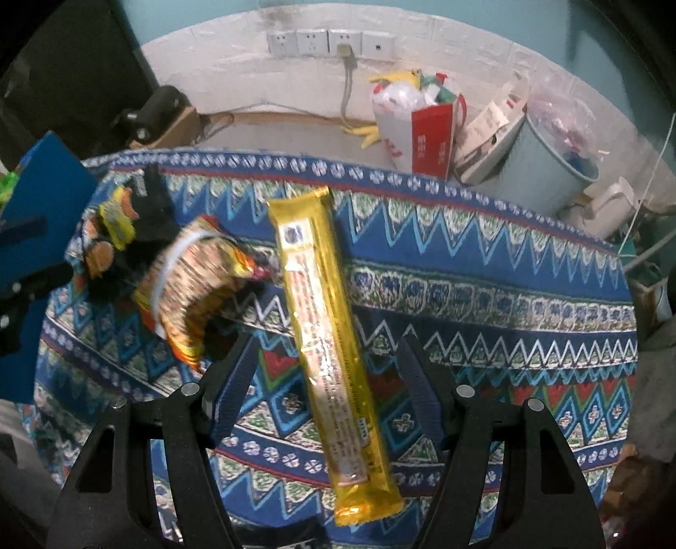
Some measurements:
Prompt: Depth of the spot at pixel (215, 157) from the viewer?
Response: about 19.5 cm

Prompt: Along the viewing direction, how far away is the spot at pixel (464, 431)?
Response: about 5.5 cm

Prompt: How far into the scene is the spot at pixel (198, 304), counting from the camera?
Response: about 13.1 cm

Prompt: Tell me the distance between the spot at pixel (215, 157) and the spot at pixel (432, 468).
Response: about 29.1 cm

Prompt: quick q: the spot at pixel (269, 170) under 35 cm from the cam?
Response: yes

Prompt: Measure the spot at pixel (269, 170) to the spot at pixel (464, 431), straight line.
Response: about 19.8 cm

